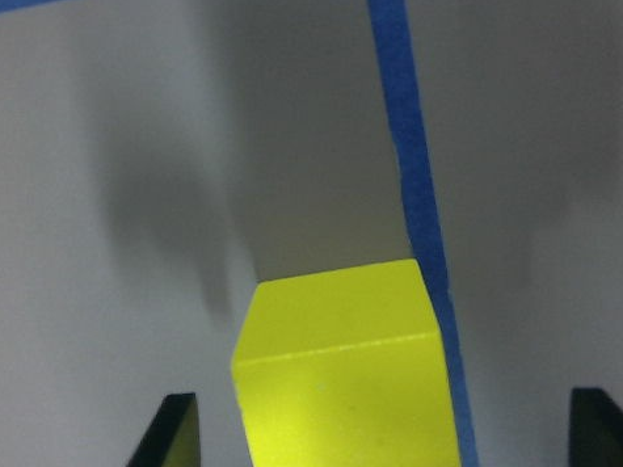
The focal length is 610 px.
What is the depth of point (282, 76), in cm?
17.3
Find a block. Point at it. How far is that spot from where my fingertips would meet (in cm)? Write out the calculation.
Where the fingertips would meet: at (379, 404), depth ≈ 16.0 cm
Block: at (342, 381), depth ≈ 14.1 cm
Forward = object depth - fingertip depth = 14.1 - 16.0 = -1.9 cm
Right of the fingertips ≈ -1.0 cm
Down from the fingertips ≈ -1.2 cm
Straight-line distance = √(forward² + right² + down²) = √((-1.9)² + (-1.0)² + (-1.2)²) = 2.5 cm
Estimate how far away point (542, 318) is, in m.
0.189
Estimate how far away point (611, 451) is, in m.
0.123
